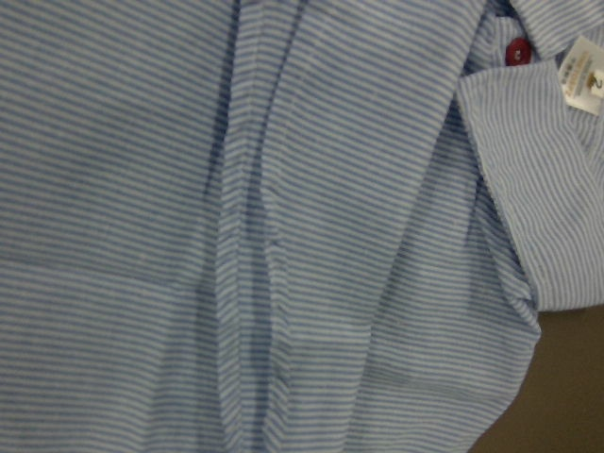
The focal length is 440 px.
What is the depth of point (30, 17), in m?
0.12
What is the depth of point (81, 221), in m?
0.14
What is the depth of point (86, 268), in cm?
13.6
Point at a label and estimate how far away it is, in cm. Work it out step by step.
Pixel: (584, 75)
Endpoints: (580, 35), (580, 109)
Size in the image = 109 - 35 = 74 px
True size ≈ 2.9 cm
Distance from the camera = focal length · true size / size in the image = 440 · 2.9 / 74 = 17.2 cm
